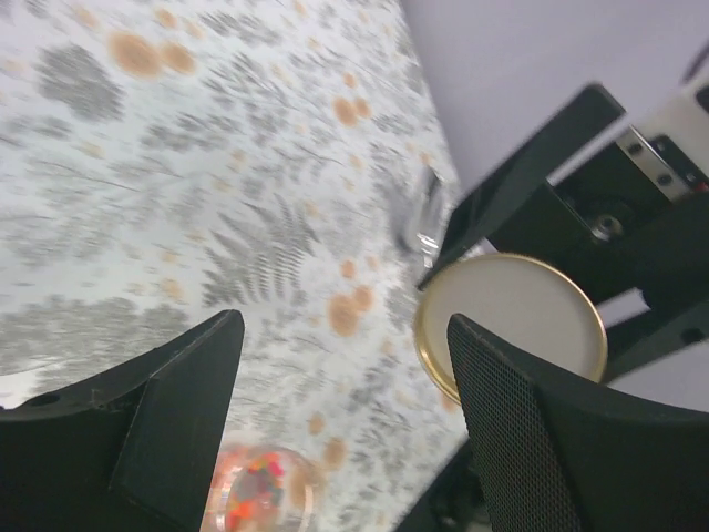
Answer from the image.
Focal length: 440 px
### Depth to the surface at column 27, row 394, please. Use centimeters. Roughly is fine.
27 centimeters

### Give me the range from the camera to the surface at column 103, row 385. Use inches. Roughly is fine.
3 inches

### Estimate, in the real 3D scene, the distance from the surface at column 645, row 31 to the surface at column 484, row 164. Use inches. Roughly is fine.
11 inches

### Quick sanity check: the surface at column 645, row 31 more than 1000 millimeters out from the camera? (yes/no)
no

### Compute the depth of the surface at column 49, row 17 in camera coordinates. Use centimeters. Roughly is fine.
32 centimeters

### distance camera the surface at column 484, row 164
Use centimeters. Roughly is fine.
74 centimeters

